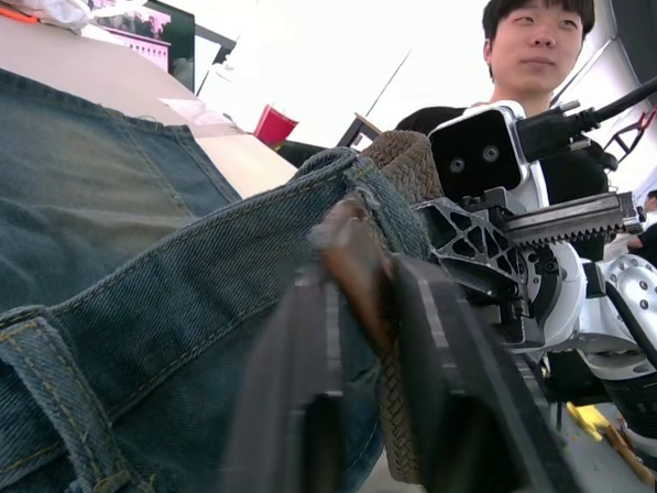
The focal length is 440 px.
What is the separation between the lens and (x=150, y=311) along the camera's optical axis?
123 mm

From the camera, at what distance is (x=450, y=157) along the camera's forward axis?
211mm

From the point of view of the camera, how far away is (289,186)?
11.8cm

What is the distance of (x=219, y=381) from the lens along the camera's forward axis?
0.131 meters

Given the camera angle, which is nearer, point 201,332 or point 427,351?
point 427,351

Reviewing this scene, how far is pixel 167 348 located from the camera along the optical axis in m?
0.126

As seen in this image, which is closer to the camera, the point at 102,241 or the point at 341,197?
the point at 341,197

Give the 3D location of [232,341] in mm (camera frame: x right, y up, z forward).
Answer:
(-29, -28, 129)

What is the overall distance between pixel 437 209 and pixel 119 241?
0.204 meters

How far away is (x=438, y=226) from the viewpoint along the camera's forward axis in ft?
0.468

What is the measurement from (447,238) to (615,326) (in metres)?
0.174

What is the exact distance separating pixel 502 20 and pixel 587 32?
152mm

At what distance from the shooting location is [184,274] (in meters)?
0.123

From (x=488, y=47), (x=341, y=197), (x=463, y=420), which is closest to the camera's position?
(x=463, y=420)

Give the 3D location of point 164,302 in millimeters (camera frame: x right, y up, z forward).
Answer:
(-47, -16, 124)

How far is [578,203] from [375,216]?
10.1 cm

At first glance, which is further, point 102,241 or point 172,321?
point 102,241

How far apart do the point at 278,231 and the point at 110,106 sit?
0.411 meters

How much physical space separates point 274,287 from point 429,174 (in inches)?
2.66

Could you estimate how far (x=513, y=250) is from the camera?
173mm

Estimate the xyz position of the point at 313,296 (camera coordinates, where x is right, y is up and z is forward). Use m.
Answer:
(-0.003, -0.009, 0.080)

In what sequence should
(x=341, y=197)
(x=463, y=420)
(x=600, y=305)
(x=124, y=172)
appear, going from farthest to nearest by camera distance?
(x=124, y=172), (x=600, y=305), (x=341, y=197), (x=463, y=420)

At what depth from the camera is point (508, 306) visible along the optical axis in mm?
162
